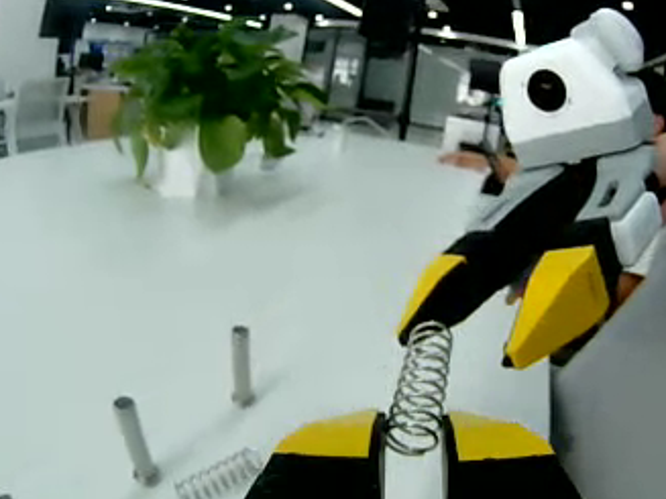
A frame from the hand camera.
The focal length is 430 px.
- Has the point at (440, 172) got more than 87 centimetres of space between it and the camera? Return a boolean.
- true
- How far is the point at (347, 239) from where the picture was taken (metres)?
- 0.596 metres
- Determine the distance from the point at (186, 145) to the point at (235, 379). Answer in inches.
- 18.7 inches
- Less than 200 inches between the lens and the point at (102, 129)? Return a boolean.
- true
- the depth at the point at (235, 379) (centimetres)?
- 27.3 centimetres
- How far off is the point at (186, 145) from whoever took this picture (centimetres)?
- 64.2 centimetres
